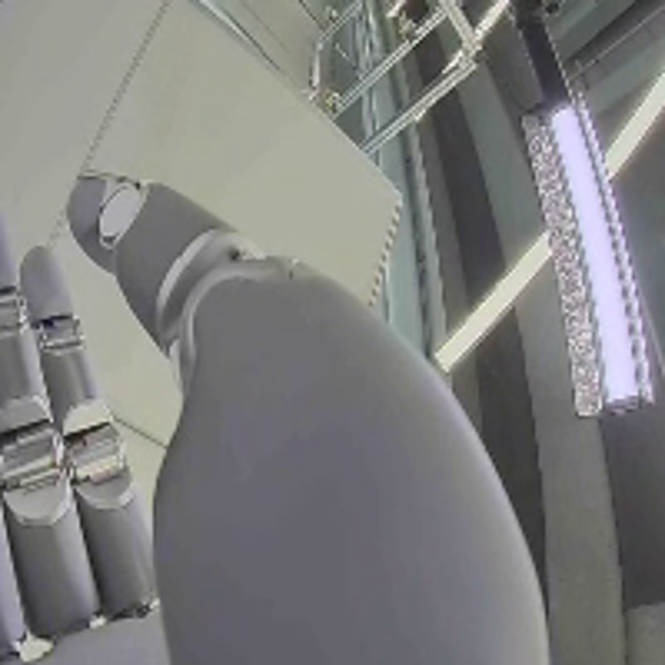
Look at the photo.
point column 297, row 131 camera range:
147 cm
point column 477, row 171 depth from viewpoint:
305 cm
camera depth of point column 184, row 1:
117 cm
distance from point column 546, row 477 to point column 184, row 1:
230 cm
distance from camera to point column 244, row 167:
140 cm
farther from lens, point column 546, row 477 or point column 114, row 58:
point column 546, row 477
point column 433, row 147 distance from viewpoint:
338 cm
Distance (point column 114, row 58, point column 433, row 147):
270 cm
